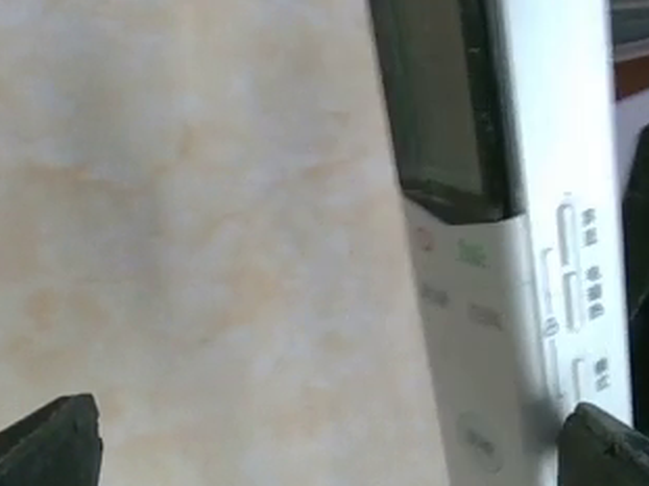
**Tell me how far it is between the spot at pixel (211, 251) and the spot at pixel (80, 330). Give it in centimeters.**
9 centimeters

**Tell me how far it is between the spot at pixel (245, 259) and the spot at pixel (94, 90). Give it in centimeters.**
12 centimeters

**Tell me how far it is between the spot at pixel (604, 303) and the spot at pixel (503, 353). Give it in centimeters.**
2 centimeters

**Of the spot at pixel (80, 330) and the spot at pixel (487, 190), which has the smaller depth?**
the spot at pixel (487, 190)

